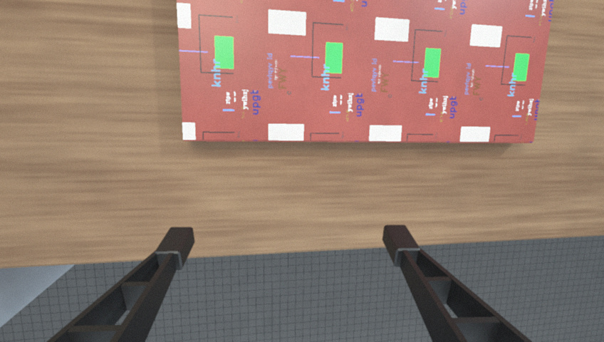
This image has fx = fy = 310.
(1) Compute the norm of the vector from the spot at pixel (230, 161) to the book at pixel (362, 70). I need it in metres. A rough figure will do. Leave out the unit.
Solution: 0.10
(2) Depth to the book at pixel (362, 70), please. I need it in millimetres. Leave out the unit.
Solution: 193
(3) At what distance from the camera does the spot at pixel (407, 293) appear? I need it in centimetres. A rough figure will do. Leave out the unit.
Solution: 117
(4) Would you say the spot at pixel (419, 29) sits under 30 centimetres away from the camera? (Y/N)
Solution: Y
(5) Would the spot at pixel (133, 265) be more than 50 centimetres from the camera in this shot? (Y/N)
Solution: Y
